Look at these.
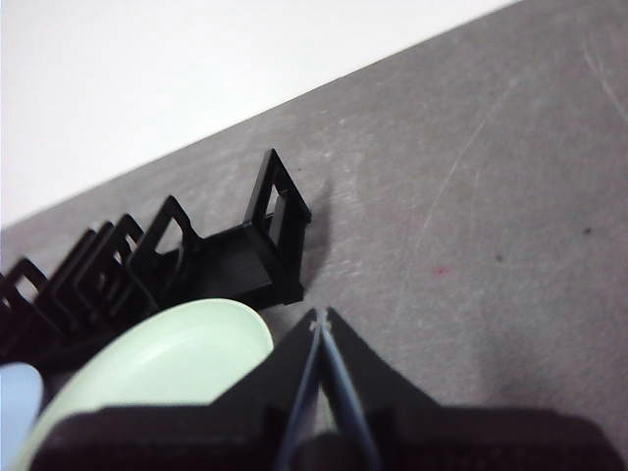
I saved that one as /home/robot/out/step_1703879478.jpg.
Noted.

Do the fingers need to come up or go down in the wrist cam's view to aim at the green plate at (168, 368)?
down
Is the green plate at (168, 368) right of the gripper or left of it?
left
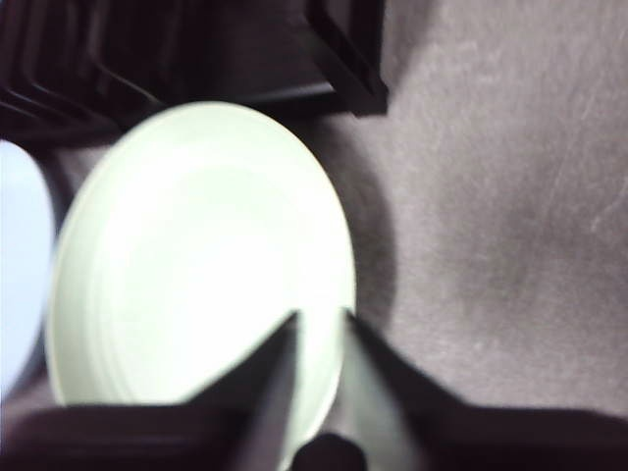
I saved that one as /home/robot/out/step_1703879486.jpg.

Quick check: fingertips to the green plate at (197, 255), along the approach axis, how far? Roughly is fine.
0.12 m
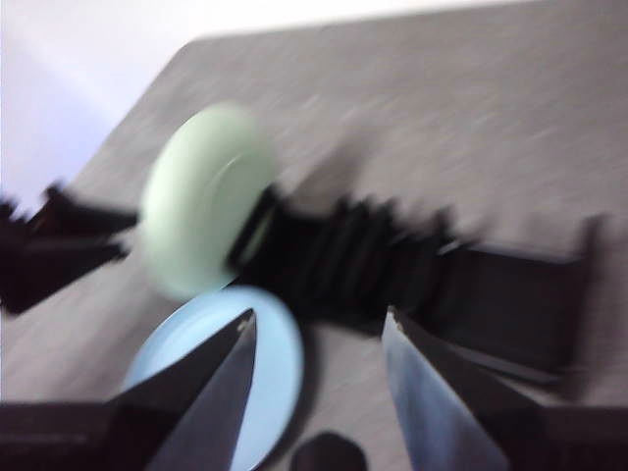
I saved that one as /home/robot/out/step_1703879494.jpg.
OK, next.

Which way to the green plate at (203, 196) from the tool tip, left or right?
left
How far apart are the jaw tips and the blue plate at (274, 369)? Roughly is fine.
0.32 m
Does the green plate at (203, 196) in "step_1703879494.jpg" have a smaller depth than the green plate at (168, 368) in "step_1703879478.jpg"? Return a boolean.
false
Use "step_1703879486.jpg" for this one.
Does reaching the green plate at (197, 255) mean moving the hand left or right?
left
